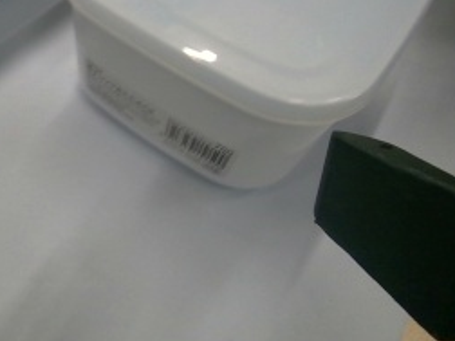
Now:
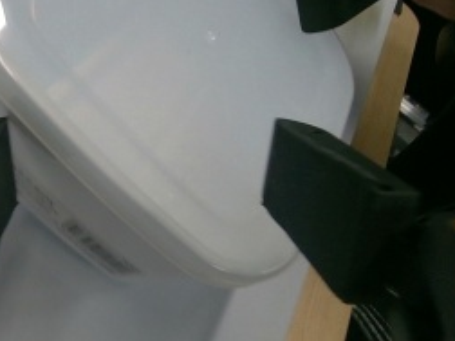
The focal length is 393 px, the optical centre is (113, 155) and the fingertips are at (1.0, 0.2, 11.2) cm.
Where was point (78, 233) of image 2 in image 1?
[178, 136]
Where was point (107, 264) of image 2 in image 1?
[209, 162]
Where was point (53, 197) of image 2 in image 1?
[151, 104]
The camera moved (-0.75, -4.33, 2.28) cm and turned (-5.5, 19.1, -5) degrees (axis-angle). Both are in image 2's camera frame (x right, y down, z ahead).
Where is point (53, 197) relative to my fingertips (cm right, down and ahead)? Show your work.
Match in image 1: (151, 104)
Lens distortion: small
Corrected for the turn = (151, 104) rotated by (5.5, -19.1, 5) degrees = (24, 61)
Parallax in y = 61 − 197 = -136 px
Pixels from centre = 61 − 155 = -94 px
Depth = (focal length × move down − pixels from centre × move ahead) / parallax = (393 × (-4.33) − (-94) × 2.28) / (-136) = (-1701.69 − (-214.32)) / (-136) = -1487.37 / (-136) = 10.9 cm
Right of the camera = (x − centre x) × depth / focal length = (53 − 113) × 10.9 / 393 = -1.7 cm
Down from the camera = (y − centre y) × depth / focal length = (197 − 155) × 10.9 / 393 = 1.2 cm
Offset = (right, down, depth) − fingertips = (-1.7, 1.2, 10.9) − (1.0, 0.2, 11.2) = (-2.7, 1.0, -0.3) cm
Between the fingers? maybe
